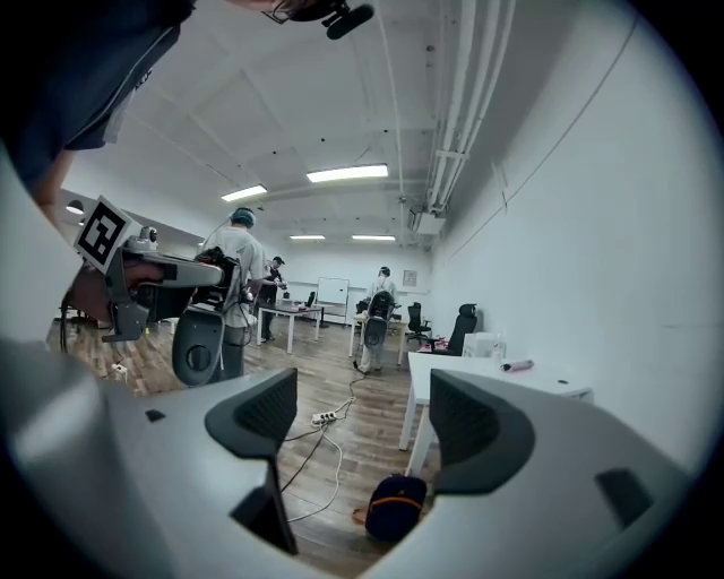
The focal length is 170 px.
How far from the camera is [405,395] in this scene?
1792 mm

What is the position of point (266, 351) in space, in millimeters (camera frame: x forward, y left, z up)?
(2677, 1677, -1125)

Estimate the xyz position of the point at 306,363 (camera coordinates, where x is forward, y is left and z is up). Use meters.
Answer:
(2.468, 0.869, -1.193)

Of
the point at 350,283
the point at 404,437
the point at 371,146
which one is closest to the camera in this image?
the point at 404,437

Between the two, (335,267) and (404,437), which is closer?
(404,437)

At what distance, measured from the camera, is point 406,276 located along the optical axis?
551.6 centimetres

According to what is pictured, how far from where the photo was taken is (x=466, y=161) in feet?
7.004

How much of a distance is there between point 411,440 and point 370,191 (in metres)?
3.927

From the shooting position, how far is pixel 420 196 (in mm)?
3087

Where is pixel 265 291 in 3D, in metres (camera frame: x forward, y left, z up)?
(3.200, 1.959, -0.076)

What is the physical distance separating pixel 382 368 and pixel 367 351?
1.598 feet

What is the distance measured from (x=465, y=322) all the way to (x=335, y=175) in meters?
2.637

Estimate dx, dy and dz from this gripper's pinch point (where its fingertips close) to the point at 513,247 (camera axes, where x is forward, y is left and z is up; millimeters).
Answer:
(1110, -1371, 417)

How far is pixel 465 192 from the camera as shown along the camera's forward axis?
2374 millimetres

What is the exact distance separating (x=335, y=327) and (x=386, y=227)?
12.074ft

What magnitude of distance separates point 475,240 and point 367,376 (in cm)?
244.8

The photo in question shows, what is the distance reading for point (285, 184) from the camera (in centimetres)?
353.4

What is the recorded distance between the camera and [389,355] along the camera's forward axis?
3.317m

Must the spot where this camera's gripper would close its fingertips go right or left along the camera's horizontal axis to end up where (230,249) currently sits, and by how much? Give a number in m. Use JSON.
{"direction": "left", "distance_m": 0.857}

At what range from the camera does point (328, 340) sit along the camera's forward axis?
397.2 cm

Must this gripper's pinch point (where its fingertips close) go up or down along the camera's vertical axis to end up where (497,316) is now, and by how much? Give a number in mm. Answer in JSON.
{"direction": "down", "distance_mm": 235}

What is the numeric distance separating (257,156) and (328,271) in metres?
4.062

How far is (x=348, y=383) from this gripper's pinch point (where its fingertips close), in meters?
2.235

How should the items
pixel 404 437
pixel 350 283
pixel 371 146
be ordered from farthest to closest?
pixel 350 283, pixel 371 146, pixel 404 437

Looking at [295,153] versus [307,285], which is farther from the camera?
[307,285]

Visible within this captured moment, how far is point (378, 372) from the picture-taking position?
242.9 centimetres

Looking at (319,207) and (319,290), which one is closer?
(319,207)
